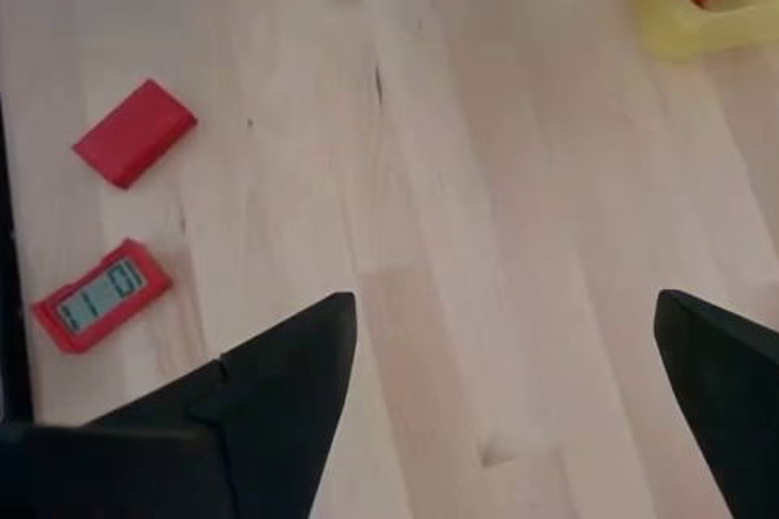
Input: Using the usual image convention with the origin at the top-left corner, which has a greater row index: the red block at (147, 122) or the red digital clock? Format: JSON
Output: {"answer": "the red digital clock"}
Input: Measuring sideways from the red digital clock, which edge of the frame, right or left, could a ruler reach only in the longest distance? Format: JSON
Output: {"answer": "right"}
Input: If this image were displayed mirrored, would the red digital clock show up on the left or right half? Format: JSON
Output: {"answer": "right"}
